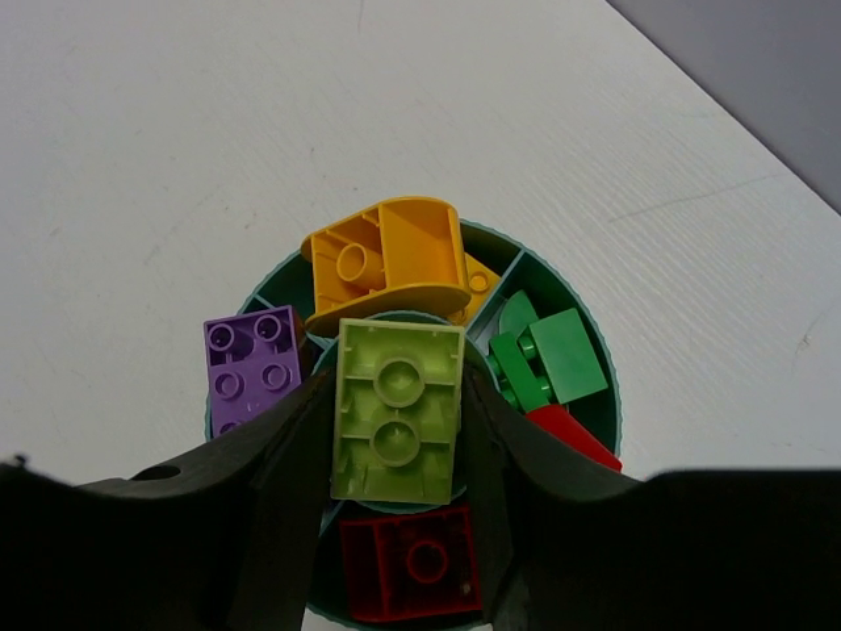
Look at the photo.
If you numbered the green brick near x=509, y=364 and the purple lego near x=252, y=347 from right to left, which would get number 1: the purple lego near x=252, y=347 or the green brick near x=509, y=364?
The green brick
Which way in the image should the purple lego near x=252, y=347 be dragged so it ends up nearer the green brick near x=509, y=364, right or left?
Right
